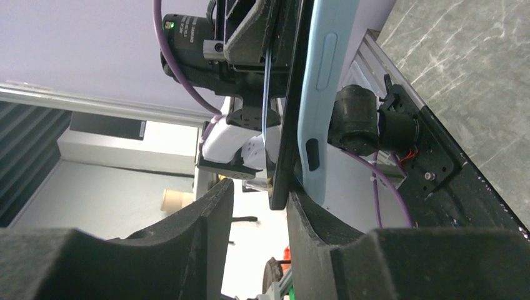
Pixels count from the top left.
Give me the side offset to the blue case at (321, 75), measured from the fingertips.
Right by 0.022 m.

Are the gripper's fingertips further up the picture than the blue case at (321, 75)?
No.

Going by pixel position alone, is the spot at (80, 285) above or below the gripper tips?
Below.

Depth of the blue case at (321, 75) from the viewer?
Roughly 0.084 m.

